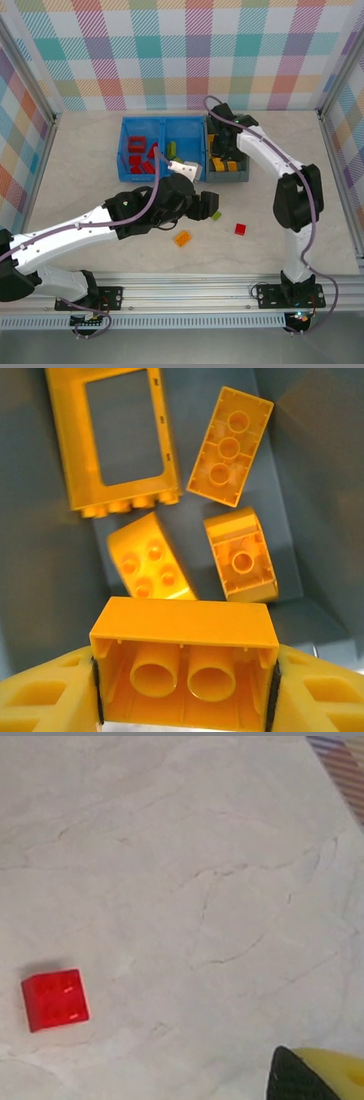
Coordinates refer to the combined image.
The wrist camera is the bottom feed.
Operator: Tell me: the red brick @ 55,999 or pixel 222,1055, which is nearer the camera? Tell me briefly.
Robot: Closer: the red brick @ 55,999
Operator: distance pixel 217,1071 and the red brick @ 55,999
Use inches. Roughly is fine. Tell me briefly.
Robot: Just about 5 inches.
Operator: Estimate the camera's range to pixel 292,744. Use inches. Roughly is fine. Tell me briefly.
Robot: 24 inches from the camera.
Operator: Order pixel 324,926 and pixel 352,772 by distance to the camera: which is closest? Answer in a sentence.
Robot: Pixel 324,926 is closer.
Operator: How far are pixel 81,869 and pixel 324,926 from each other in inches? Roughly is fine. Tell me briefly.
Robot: Close to 9 inches.
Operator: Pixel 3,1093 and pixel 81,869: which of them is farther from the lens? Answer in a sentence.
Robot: My answer is pixel 81,869.
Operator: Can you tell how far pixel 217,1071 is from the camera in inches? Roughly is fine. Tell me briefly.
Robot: 17 inches.
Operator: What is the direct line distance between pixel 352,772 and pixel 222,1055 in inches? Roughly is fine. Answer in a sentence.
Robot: They're about 15 inches apart.
